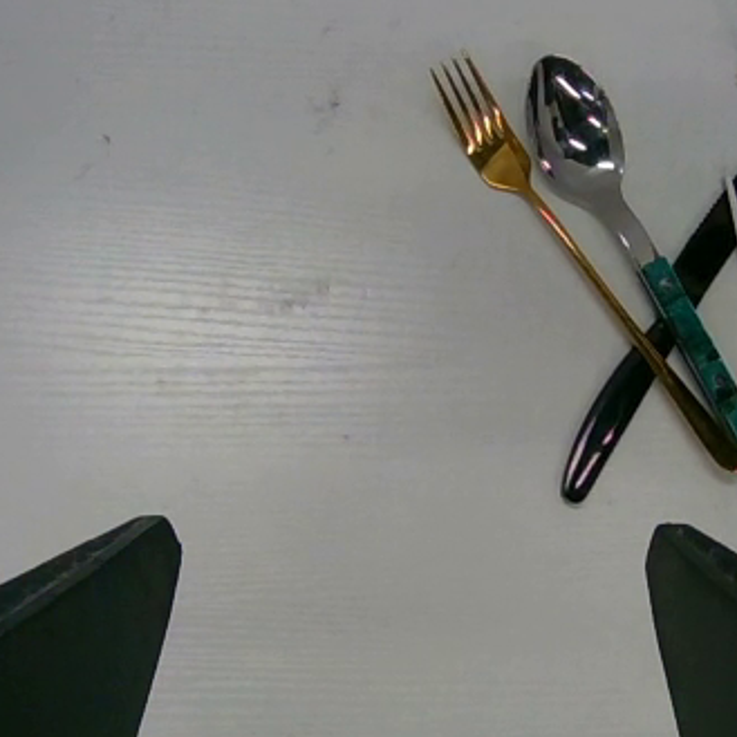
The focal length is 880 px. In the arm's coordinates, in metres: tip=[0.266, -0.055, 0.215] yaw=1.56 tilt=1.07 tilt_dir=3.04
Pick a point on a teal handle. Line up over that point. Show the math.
Teal handle: pixel (708, 368)
Spot straight below the gripper: (346, 574)
Offset right in the picture ≈ 0.146 m
Offset up in the picture ≈ 0.085 m
Picture right, in the arm's axes = (cos(yaw), sin(yaw)) = (cos(1.56), sin(1.56)) = (0.011, 1.000)
Picture up, in the arm's axes = (-sin(yaw), cos(yaw)) = (-1.000, 0.011)
Move = offset right · picture right + offset up · picture up = 0.146 · (0.011, 1.000) + 0.085 · (-1.000, 0.011) = (-0.083, 0.147) m
Goal = tip + move = (0.266, -0.055) + (-0.083, 0.147) = (0.183, 0.092) m
Distance to move = √((-0.083)² + 0.147²) = 0.169 m
Lined up before the move (within 0.02 m)? 0.169 ≥ 0.02, so no
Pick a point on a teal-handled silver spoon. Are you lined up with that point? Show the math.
Teal-handled silver spoon: pixel (574, 128)
Spot straight below the gripper: (346, 574)
Offset right in the picture ≈ 0.088 m
Offset up in the picture ≈ 0.183 m
Picture right, in the arm's axes = (cos(yaw), sin(yaw)) = (cos(1.56), sin(1.56)) = (0.011, 1.000)
Picture up, in the arm's axes = (-sin(yaw), cos(yaw)) = (-1.000, 0.011)
Move = offset right · picture right + offset up · picture up = 0.088 · (0.011, 1.000) + 0.183 · (-1.000, 0.011) = (-0.182, 0.090) m
Goal = tip + move = (0.266, -0.055) + (-0.182, 0.090) = (0.084, 0.035) m
Distance to move = √((-0.182)² + 0.090²) = 0.203 m
Lined up (within 0.02 m)? 0.203 ≥ 0.02, so no
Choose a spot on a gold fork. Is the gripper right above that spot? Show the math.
Gold fork: pixel (500, 157)
Spot straight below the gripper: (346, 574)
Offset right in the picture ≈ 0.060 m
Offset up in the picture ≈ 0.176 m
Picture right, in the arm's axes = (cos(yaw), sin(yaw)) = (cos(1.56), sin(1.56)) = (0.011, 1.000)
Picture up, in the arm's axes = (-sin(yaw), cos(yaw)) = (-1.000, 0.011)
Move = offset right · picture right + offset up · picture up = 0.060 · (0.011, 1.000) + 0.176 · (-1.000, 0.011) = (-0.175, 0.062) m
Goal = tip + move = (0.266, -0.055) + (-0.175, 0.062) = (0.091, 0.007) m
Distance to move = √((-0.175)² + 0.062²) = 0.186 m
Lined up (within 0.02 m)? 0.186 ≥ 0.02, so no
